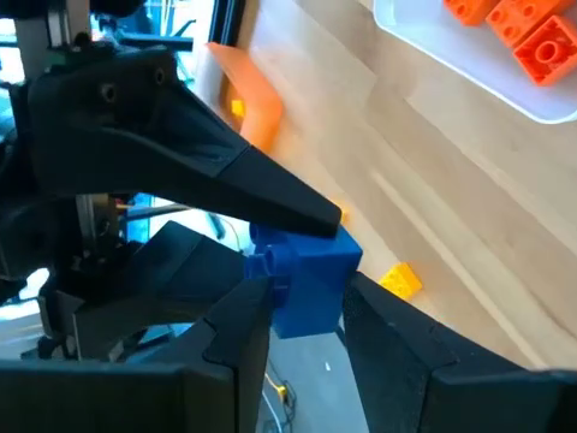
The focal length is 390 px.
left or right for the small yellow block Right.
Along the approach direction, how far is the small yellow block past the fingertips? 277 mm.
